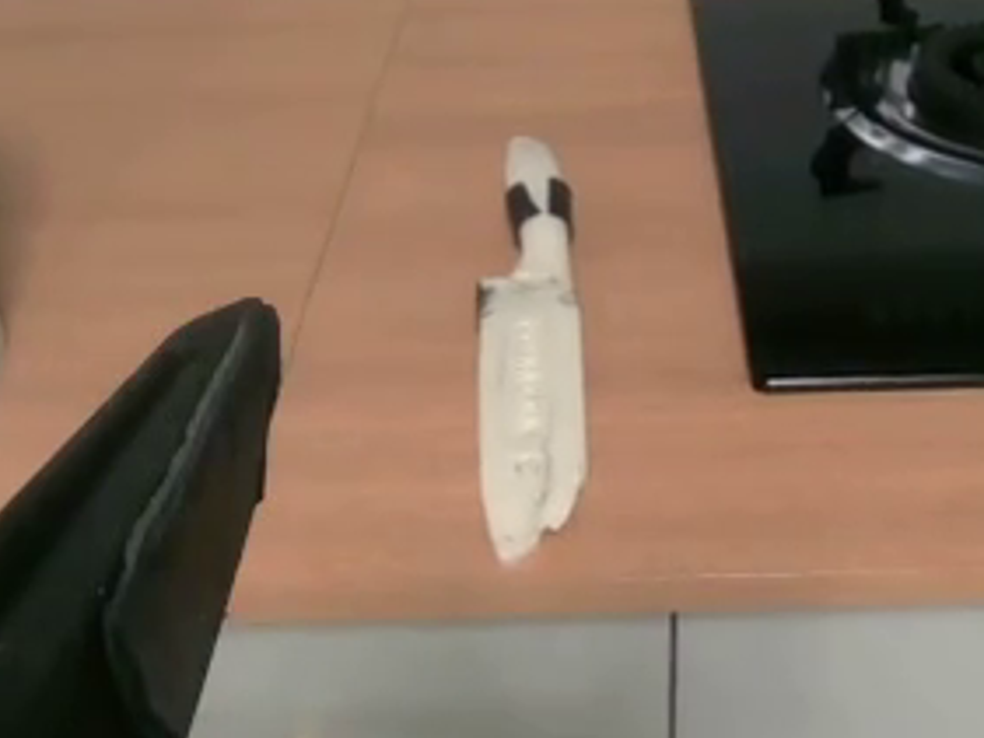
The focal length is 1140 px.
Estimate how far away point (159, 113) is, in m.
0.63
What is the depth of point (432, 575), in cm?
39.1
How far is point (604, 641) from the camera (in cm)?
44.5
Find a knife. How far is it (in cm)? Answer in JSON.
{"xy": [530, 386], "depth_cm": 44.7}
